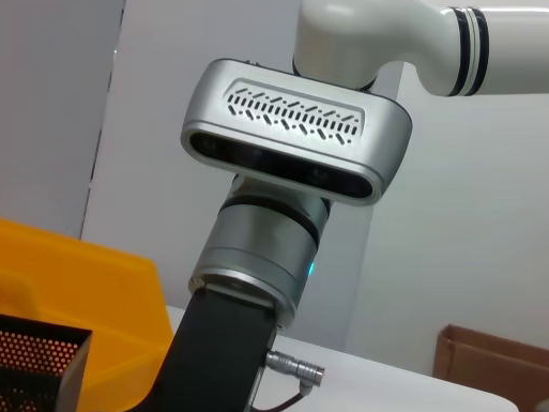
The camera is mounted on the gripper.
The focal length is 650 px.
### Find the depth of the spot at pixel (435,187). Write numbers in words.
two hundred seventy-seven centimetres

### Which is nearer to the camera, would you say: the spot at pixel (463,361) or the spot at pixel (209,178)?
the spot at pixel (209,178)

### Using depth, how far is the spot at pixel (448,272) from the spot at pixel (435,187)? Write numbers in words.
thirty-eight centimetres

